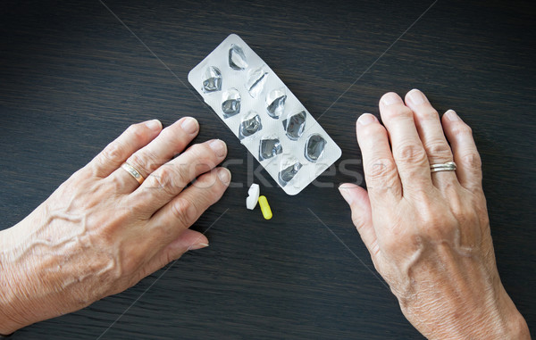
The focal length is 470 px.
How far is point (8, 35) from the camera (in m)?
0.287
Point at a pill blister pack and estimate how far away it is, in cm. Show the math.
Position in the image: (264, 114)
Edges: (211, 53), (318, 175)
Apparent span = √((318 − 211)² + (175 − 53)²) = 162 px
Actual span ≈ 9.7 cm
Distance from the camera = focal length × actual span / apparent span = 470 × 9.7 / 162 = 28.1 cm
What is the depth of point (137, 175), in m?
0.268
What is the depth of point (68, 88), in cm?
28.7
